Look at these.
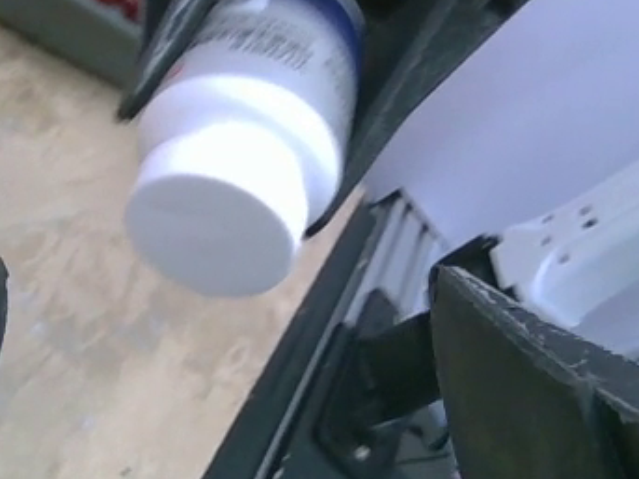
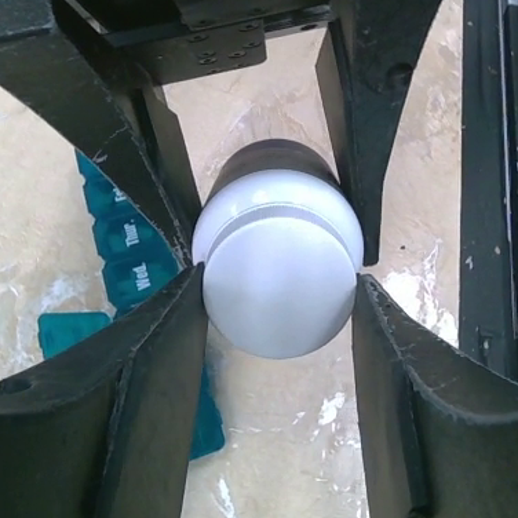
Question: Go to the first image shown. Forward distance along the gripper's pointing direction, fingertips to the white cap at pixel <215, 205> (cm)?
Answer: 1.2 cm.

